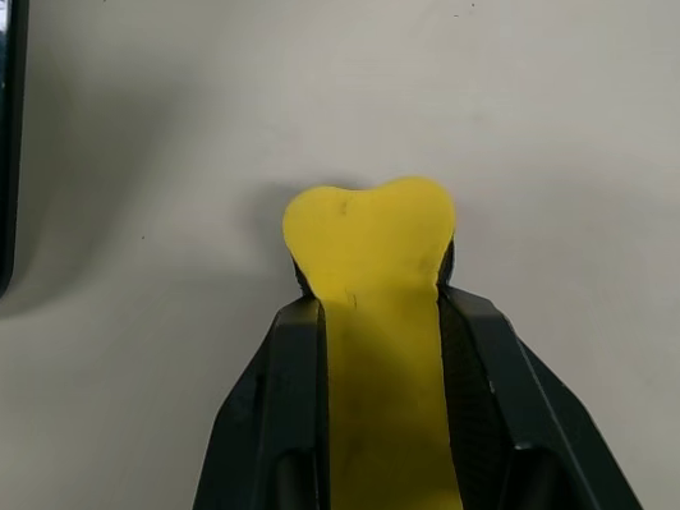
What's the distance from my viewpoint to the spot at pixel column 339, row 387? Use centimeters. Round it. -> 9 centimeters.
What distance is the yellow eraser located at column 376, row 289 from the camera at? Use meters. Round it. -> The depth is 0.09 meters.
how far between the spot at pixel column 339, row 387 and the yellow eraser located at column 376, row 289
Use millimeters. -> 19 millimeters or so.
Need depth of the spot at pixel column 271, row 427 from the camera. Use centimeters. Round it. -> 6 centimeters.
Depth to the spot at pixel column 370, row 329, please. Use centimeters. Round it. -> About 9 centimeters from the camera.
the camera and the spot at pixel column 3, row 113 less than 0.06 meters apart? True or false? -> False.
